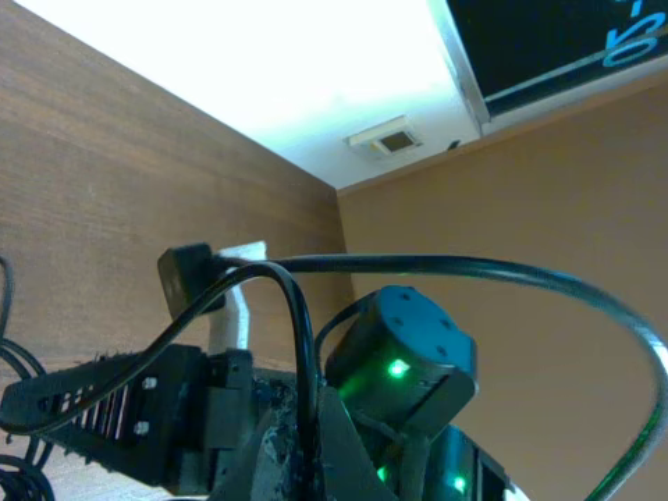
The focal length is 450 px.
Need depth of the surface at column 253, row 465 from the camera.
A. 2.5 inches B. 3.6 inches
A
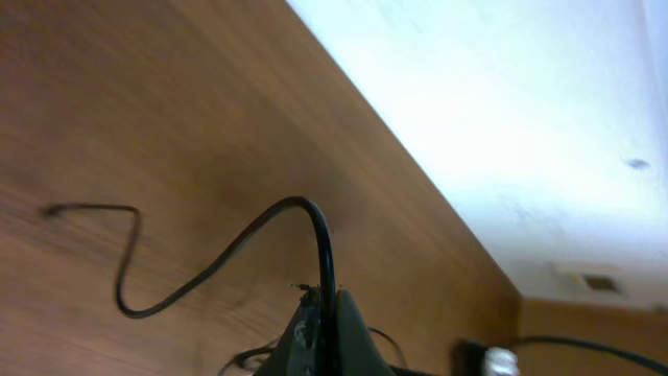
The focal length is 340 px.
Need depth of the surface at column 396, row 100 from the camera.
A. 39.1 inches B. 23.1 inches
B
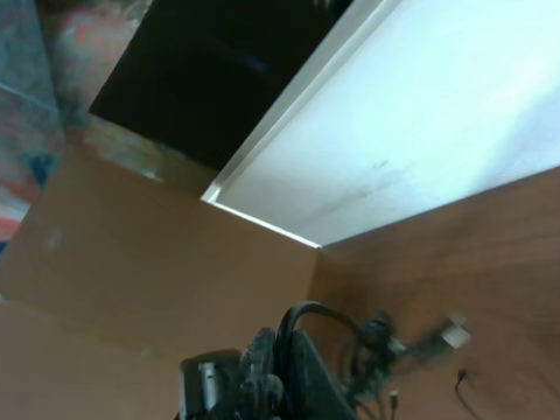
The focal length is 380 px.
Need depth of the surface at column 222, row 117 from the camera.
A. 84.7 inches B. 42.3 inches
B
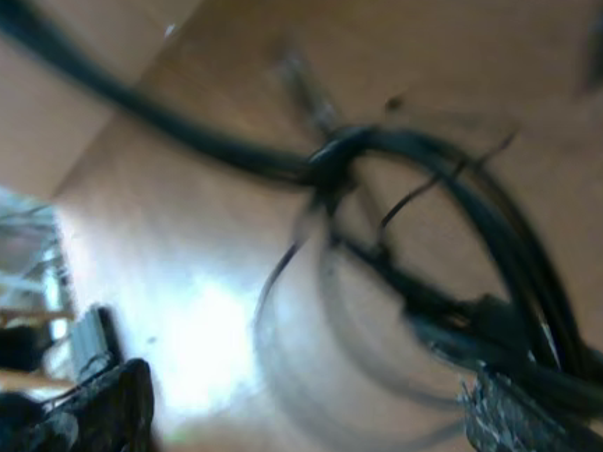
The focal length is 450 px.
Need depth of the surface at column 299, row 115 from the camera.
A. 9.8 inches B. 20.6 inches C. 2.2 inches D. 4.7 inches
B
